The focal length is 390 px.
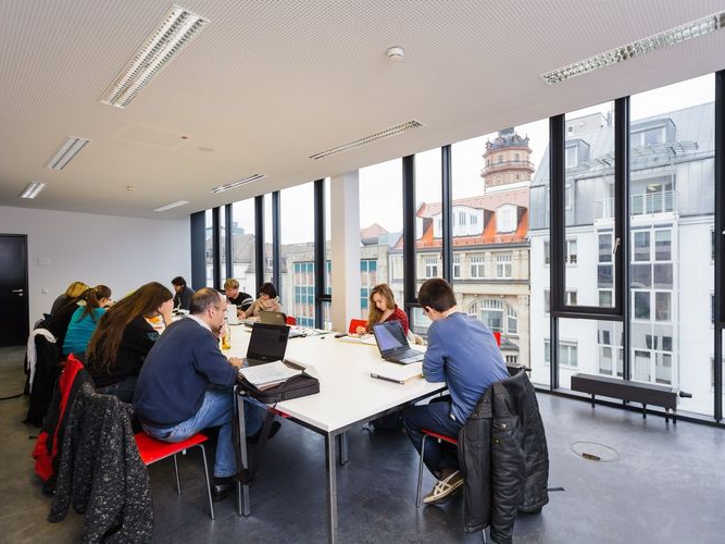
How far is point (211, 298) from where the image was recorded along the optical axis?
2291 mm

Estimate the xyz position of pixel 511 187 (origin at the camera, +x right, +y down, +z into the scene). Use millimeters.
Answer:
(1688, -956, 4413)

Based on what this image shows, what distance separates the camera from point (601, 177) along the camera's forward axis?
379 centimetres

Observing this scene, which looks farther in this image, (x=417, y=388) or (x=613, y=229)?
(x=613, y=229)

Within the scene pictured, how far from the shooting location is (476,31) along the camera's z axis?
7.76 ft

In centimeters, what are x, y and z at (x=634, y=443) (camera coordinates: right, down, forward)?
(209, 132, 300)

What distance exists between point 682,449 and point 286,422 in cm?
309

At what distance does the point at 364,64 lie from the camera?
2.69 m

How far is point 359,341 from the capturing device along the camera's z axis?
355cm

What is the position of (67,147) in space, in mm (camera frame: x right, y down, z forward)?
(-3223, -1360, 4218)

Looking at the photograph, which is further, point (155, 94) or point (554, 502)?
point (155, 94)

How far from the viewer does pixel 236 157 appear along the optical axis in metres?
4.72

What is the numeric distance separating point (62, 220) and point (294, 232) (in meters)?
5.07

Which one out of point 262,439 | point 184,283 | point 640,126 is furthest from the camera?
point 184,283

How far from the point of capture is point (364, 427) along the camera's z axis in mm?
3356

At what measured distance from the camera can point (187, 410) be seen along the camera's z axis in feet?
6.72

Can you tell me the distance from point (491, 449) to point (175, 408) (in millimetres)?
1586

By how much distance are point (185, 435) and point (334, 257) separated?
3.89 metres

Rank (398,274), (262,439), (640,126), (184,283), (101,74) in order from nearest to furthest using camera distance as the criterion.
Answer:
(262,439) → (101,74) → (640,126) → (398,274) → (184,283)

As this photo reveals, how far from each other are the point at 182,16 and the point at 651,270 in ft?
13.8

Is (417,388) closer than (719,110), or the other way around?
(417,388)

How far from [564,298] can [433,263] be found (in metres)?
1.60

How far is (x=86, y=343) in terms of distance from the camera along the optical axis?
3276mm
